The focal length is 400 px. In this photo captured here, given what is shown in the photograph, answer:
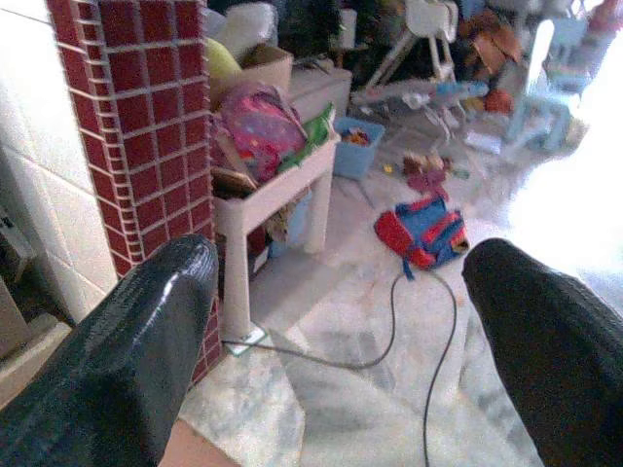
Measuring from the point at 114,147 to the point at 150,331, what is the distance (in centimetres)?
48.0

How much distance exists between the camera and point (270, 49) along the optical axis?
3.361 feet

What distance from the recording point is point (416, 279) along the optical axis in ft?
3.916

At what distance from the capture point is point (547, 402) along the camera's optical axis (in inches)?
2.76

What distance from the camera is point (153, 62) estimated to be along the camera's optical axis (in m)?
0.476

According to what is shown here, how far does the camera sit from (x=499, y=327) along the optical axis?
0.086m

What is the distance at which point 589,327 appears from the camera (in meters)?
0.063

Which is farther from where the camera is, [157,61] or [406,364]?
[406,364]

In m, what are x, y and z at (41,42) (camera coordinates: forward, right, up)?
(0.468, -0.317, 0.218)

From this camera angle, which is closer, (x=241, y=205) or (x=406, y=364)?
(x=241, y=205)

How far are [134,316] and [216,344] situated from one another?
891mm

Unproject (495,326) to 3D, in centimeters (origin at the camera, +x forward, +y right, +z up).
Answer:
(8.8, 4.1, -2.2)

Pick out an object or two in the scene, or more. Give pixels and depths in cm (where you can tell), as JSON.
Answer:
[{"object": "cable", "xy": [447, 346]}, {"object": "small white table", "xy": [282, 186], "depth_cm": 88.9}, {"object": "pink bag", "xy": [259, 121], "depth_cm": 87.4}]

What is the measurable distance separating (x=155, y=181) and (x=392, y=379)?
685 mm

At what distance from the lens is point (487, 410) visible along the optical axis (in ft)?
2.882

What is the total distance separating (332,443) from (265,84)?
0.786 metres

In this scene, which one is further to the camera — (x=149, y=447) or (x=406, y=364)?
(x=406, y=364)

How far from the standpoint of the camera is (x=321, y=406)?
2.806ft
